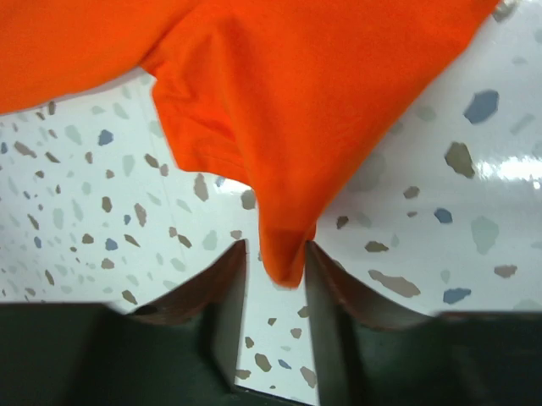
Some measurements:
<question>How far back from the lens is the point at x=467, y=284 in mm? Just the number.</question>
<answer>184</answer>
<question>depth of the point at x=351, y=79
Give it in mm. Just the number.</question>
<answer>148</answer>
<question>Distance from camera: which is greater, the point at x=439, y=255 or the point at x=307, y=332?</question>
<answer>point at x=307, y=332</answer>
